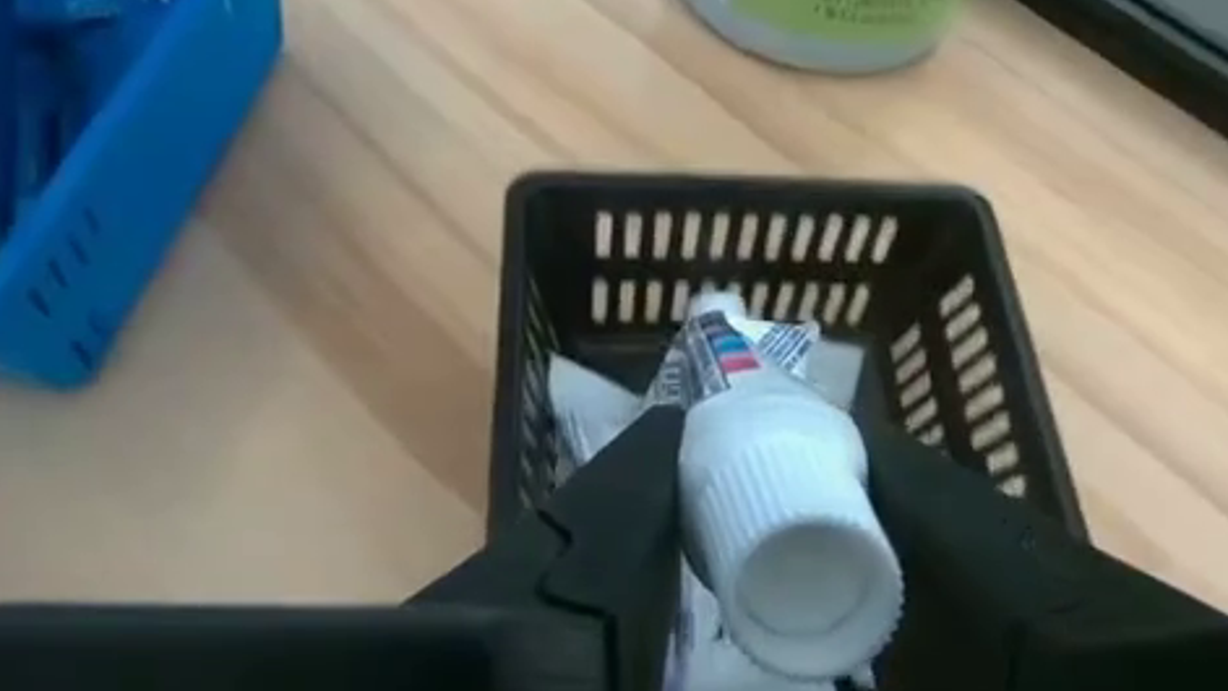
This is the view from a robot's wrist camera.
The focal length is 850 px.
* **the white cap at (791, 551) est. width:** 1.8 cm.
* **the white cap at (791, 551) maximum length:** 3.0 cm.
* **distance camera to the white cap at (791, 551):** 7.6 cm.
